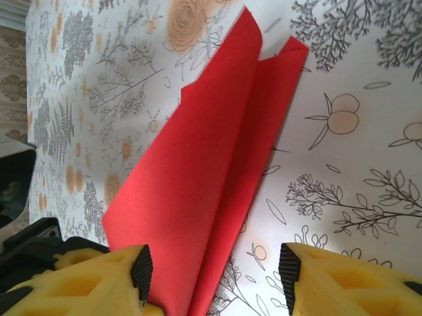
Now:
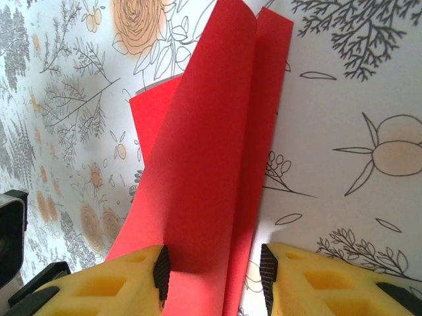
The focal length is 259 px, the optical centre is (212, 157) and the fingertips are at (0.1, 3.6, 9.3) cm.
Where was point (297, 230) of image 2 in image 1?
[276, 178]
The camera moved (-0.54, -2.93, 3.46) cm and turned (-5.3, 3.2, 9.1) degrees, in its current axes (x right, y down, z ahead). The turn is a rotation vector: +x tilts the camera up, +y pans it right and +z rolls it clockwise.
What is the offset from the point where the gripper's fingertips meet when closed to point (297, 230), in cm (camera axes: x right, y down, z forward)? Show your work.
Match in image 1: (276, 178)
Lens distortion: small
Without the rotation = (276, 178) rotated by (5.3, -3.2, -9.1) degrees = (261, 145)
Shift in y = 145 - 230 = -85 px
Pixels from centre = 145 - 157 = -12 px
Depth = (focal length * move down - pixels from centre * move ahead) / shift = (259 * (-2.93) - (-12) * 3.46) / (-85) = (-758.87 - (-41.52)) / (-85) = -717.35 / (-85) = 8.4 cm
Right of the camera = (x - centre x) * depth / focal length = (297 - 212) * 8.4 / 259 = 2.8 cm
Down from the camera = (y - centre y) * depth / focal length = (230 - 157) * 8.4 / 259 = 2.4 cm
From the fingertips = (right, down, depth) - fingertips = (2.8, 2.4, 8.4) - (0.1, 3.6, 9.3) = (2.7, -1.2, -0.9) cm
Is that point where the fingertips would close? maybe
